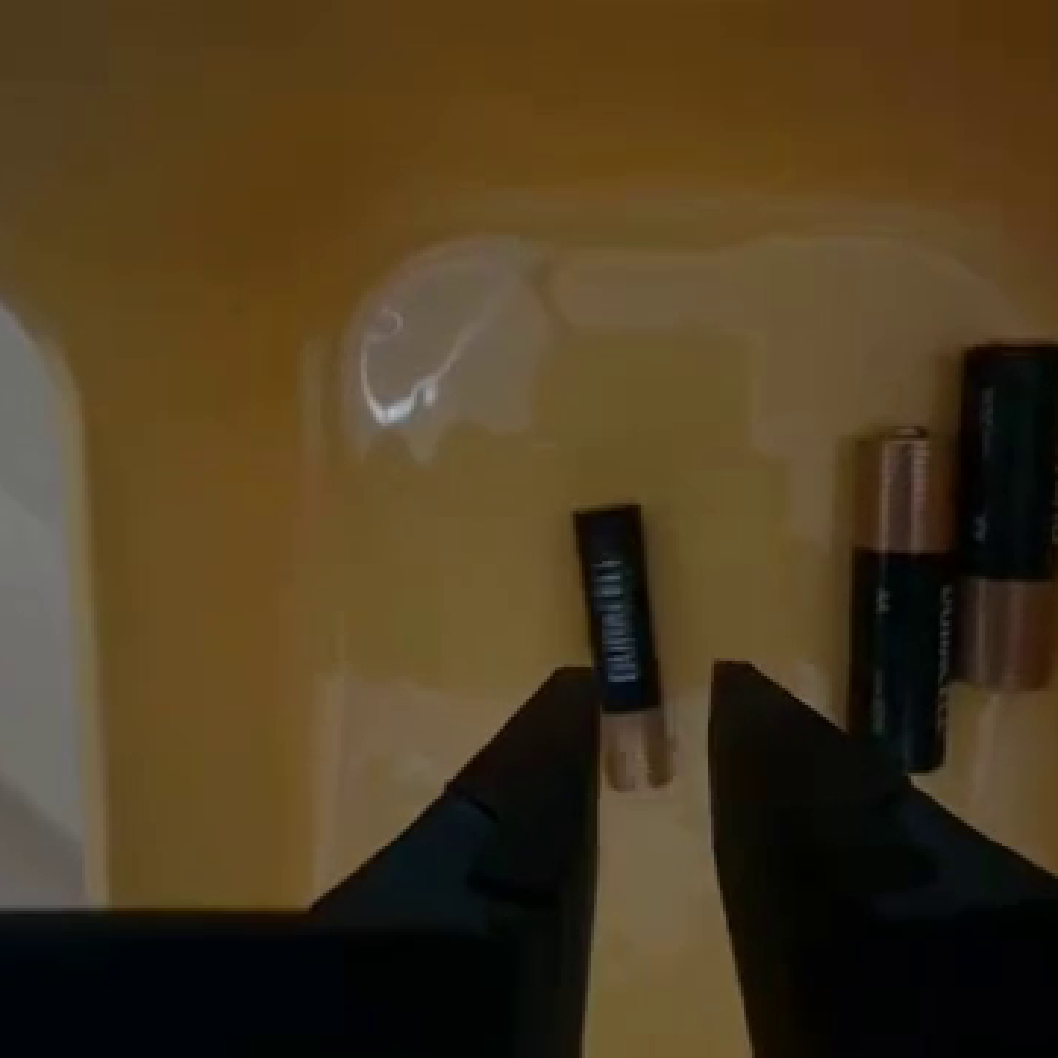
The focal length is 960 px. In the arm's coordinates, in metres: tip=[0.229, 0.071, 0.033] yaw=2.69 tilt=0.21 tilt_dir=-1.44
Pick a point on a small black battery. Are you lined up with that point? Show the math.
Small black battery: pixel (618, 645)
Spot straight below the gripper: (636, 617)
Error right in the picture ~ -0.002 m
Error up in the picture ~ -0.004 m
Picture right, in the arm's axes = (cos(yaw), sin(yaw)) = (cos(2.69), sin(2.69)) = (-0.900, 0.436)
Picture up, in the arm's axes = (-sin(yaw), cos(yaw)) = (-0.436, -0.900)
Move = error right * picture right + error up * picture up = -0.002 * (-0.900, 0.436) + (-0.004) * (-0.436, -0.900) = (0.004, 0.003) m
Target = tip + move = (0.229, 0.071) + (0.004, 0.003) = (0.233, 0.074) m
Distance to move = sqrt(0.004**2 + 0.003**2) = 0.005 m
Lined up (within 0.02 m)? 0.005 < 0.02, so yes
